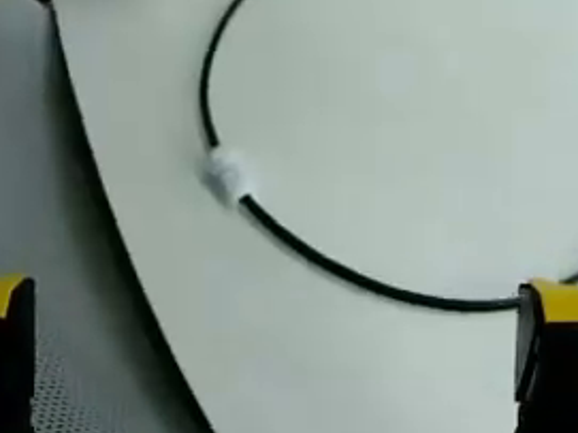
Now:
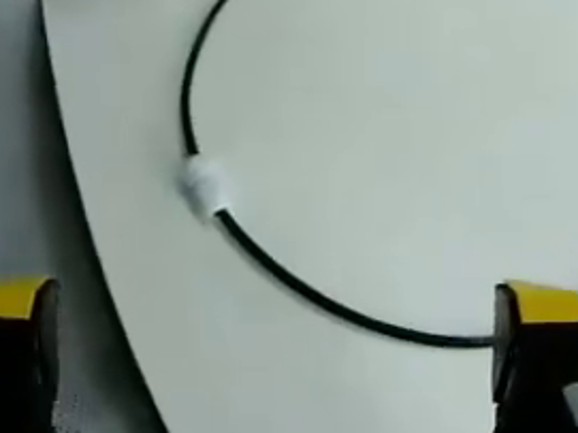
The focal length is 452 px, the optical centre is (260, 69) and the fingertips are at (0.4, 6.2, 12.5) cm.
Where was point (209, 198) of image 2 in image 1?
[233, 186]
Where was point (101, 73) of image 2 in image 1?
[119, 76]
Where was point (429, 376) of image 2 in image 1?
[447, 340]
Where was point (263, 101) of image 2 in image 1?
[277, 95]
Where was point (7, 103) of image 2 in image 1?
[25, 105]
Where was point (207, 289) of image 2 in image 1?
[234, 270]
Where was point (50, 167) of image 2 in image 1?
[71, 161]
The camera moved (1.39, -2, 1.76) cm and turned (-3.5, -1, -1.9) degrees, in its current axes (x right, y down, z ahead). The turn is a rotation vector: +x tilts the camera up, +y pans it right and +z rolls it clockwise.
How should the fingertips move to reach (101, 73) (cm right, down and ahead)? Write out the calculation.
Same point in image 1: (119, 76)
Lens distortion: small
Without the rotation = (119, 76) rotated by (3.5, 1, 1.9) degrees = (128, 44)
Shift in y = 44 - 73 = -29 px
Pixels from centre = 44 - 69 = -25 px
Depth = (focal length * move down - pixels from centre * move ahead) / shift = (452 * (-2) - (-25) * 1.76) / (-29) = (-904 - (-44)) / (-29) = -860 / (-29) = 29.7 cm
Right of the camera ≈ -11.0 cm
Down from the camera ≈ 0.3 cm
From the fingertips = (right, down, depth) - fingertips = (-11.0, 0.3, 29.7) - (0.4, 6.2, 12.5) = (-11.4, -5.9, 17.2) cm
If I closed now, would that point be between the fingertips? no
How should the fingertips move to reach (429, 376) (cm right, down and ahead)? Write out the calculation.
Same point in image 1: (447, 340)
Lens distortion: too large to triangulate
Estimated depth ≈ 16.8 cm
Right of the camera ≈ 8.0 cm
Down from the camera ≈ 14.6 cm
From the fingertips = (right, down, depth) - fingertips = (8.0, 14.6, 16.8) - (0.4, 6.2, 12.5) = (7.6, 8.4, 4.3) cm
If I closed now, would that point be between the fingertips? no
